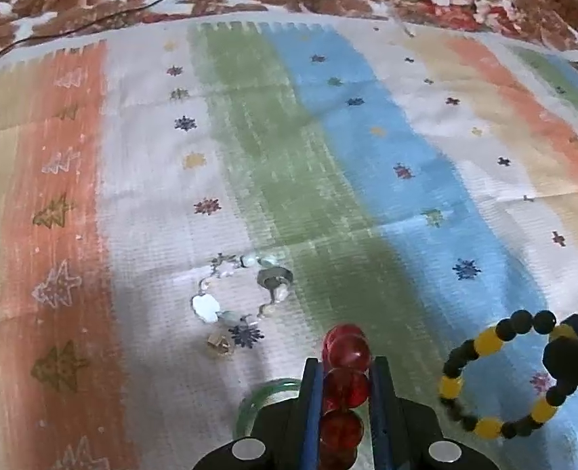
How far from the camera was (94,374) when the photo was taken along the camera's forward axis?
0.241m

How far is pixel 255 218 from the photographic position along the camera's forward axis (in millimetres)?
343

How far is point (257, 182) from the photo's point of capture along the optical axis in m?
0.369

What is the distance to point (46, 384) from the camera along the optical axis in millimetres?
230

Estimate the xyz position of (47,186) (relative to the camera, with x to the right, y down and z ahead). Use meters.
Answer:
(-0.223, -0.048, 0.337)

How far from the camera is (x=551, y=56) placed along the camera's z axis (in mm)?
760

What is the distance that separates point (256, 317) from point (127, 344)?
0.092m

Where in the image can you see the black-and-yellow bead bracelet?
(501, 383)

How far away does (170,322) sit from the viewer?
274mm

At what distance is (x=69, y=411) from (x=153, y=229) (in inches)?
6.07

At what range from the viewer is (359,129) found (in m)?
0.436

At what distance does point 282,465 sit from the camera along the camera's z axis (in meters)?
0.075

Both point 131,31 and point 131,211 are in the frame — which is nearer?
point 131,211

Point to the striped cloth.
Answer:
(406,176)

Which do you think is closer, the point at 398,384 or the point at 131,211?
the point at 398,384

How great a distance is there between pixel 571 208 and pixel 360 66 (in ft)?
1.086

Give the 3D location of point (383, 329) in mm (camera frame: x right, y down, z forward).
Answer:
(68, 68, 291)

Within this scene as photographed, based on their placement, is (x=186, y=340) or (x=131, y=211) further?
(x=131, y=211)

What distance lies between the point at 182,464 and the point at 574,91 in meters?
0.884
